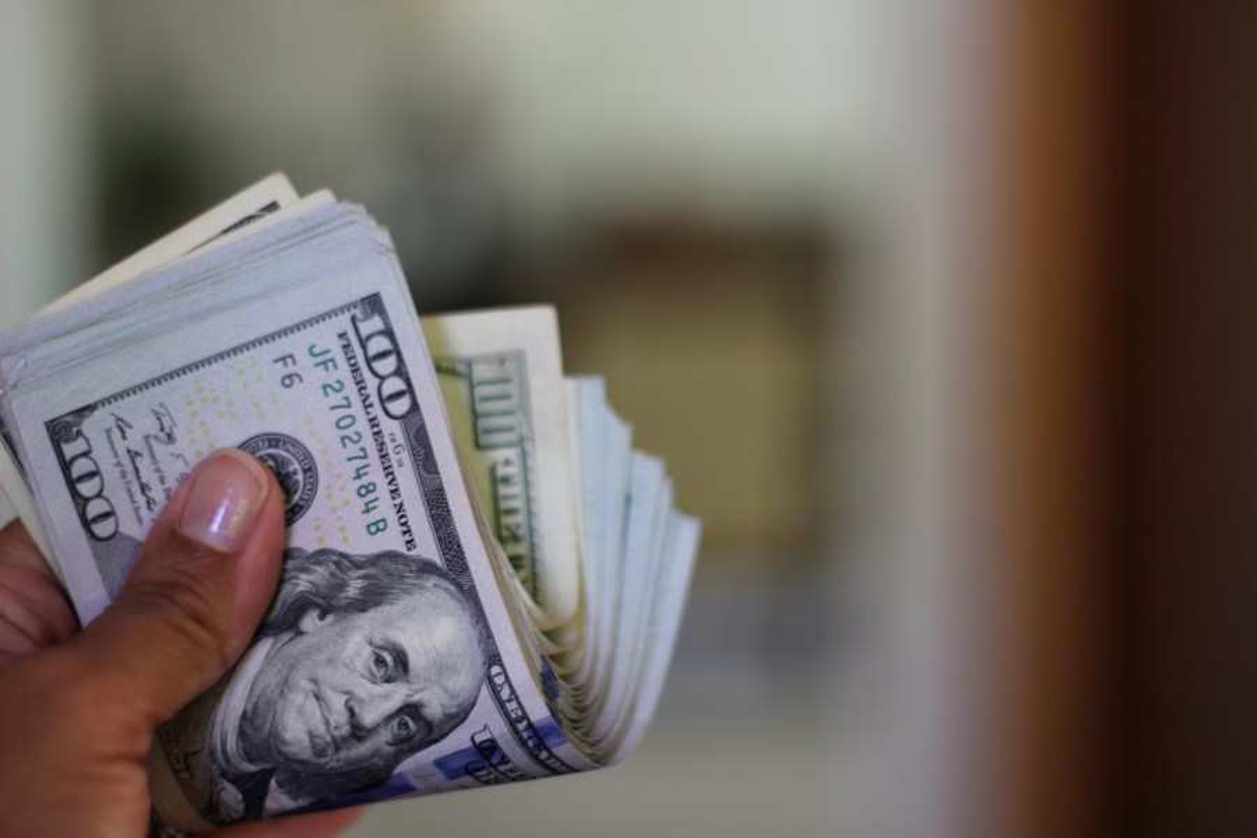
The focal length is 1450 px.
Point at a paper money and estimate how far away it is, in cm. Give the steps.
Location: (516, 442)
Opposite edges: (482, 313), (566, 623)
Size in pixels = sqrt((566 - 482)^2 + (623 - 313)^2) = 321 px
Real size ≈ 5.4 cm
Depth = focal length * real size / size in pixels = 1450 * 5.4 / 321 = 24.4 cm
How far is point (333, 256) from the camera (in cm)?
20.2
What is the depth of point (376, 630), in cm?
20.6
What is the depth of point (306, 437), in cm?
20.4
